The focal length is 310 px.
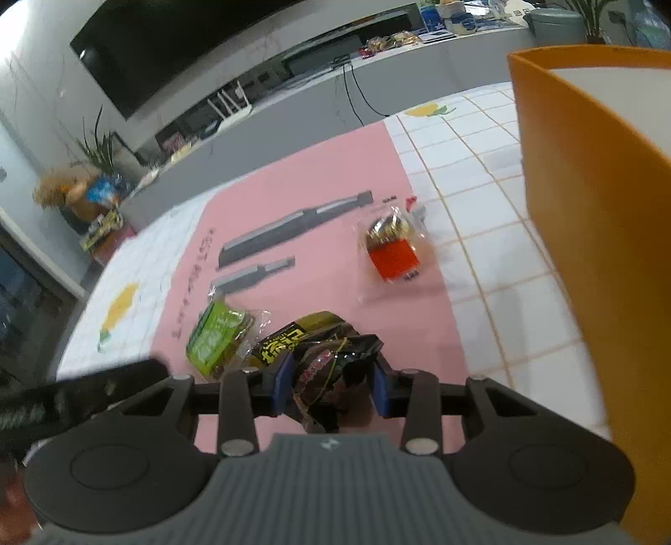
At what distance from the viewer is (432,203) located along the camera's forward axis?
8.91 inches

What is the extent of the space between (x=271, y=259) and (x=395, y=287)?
0.394 ft

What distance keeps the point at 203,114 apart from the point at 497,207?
166.6cm

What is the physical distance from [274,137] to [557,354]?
1398 millimetres

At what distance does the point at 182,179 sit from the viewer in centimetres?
144.1

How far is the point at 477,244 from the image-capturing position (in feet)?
0.610

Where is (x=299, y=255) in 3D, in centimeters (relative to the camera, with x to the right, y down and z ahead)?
(-2.6, -2.1, 25.5)

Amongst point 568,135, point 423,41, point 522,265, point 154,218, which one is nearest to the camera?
point 568,135

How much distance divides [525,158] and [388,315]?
0.418ft

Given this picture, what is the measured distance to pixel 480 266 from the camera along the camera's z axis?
17.5 centimetres

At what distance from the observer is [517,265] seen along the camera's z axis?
0.537 ft

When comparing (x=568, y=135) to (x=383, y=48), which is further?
(x=383, y=48)

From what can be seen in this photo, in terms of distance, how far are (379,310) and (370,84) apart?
4.015ft

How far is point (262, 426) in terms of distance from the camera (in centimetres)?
15.3

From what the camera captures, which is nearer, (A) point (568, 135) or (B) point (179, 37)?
(A) point (568, 135)

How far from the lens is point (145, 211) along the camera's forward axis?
1584 mm

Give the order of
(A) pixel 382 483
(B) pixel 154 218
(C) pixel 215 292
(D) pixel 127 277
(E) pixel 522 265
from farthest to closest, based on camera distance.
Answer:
(B) pixel 154 218
(D) pixel 127 277
(C) pixel 215 292
(E) pixel 522 265
(A) pixel 382 483

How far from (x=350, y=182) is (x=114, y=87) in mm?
1710

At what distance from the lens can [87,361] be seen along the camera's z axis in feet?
1.120

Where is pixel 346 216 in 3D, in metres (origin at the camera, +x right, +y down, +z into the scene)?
(0.013, -0.055, 0.259)

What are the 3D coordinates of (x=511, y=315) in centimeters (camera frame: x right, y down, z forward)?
(9.7, 1.8, 14.9)

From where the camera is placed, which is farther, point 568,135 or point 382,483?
point 568,135

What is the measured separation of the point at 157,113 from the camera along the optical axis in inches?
54.41
